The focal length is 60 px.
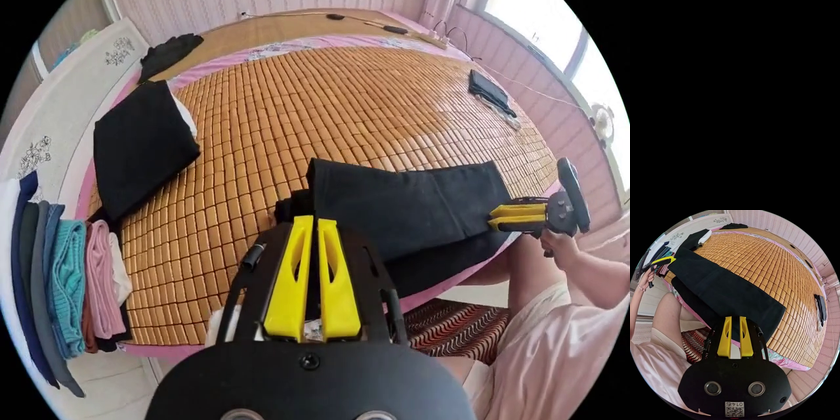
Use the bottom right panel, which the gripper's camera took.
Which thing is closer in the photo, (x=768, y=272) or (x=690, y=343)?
(x=768, y=272)

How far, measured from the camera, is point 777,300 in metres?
0.194

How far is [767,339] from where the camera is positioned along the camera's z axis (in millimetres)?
163

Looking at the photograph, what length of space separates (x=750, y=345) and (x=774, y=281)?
0.867 feet

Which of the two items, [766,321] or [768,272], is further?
[768,272]

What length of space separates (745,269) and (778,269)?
18.2cm

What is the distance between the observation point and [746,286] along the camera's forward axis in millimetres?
184

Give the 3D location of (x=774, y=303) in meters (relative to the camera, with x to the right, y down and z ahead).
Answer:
(0.124, -0.043, 0.169)

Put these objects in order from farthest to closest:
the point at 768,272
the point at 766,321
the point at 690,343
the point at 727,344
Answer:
1. the point at 690,343
2. the point at 768,272
3. the point at 766,321
4. the point at 727,344

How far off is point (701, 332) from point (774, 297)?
1.665 ft

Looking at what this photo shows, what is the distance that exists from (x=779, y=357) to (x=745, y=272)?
1.259 feet

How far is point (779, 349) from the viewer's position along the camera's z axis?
0.184 metres

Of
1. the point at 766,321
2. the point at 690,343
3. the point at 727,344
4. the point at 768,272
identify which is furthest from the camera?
the point at 690,343

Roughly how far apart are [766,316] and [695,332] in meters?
0.437

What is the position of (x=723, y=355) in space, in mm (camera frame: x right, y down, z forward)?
(-13, 40, 57)

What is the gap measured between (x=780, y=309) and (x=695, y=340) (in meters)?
0.435

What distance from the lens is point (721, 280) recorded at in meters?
0.186

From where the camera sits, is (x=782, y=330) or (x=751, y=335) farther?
(x=782, y=330)

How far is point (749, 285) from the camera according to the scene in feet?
0.605

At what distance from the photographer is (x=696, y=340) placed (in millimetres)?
302

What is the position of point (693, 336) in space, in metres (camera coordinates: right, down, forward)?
(-0.261, 0.119, 0.321)

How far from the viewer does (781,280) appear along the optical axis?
7.75 inches

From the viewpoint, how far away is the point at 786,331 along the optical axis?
0.187m
